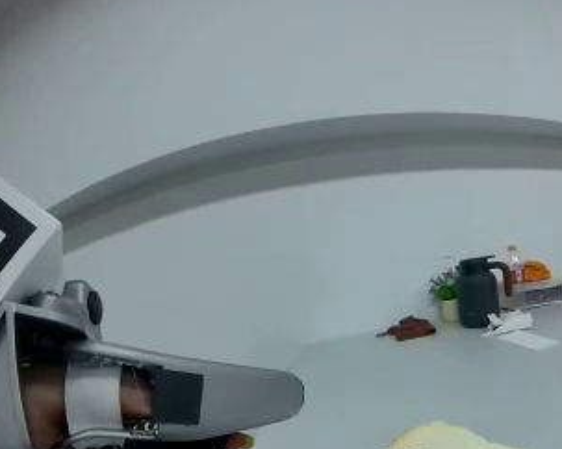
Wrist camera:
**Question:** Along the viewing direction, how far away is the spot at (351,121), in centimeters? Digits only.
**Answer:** 94.4

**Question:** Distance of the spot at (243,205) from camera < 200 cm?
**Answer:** Yes.

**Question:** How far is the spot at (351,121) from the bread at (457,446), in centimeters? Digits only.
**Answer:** 95.0

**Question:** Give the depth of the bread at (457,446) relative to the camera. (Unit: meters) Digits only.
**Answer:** 0.205

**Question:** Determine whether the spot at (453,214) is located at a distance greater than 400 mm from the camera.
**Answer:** Yes.

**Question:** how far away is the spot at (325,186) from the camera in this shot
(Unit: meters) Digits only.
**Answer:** 1.049

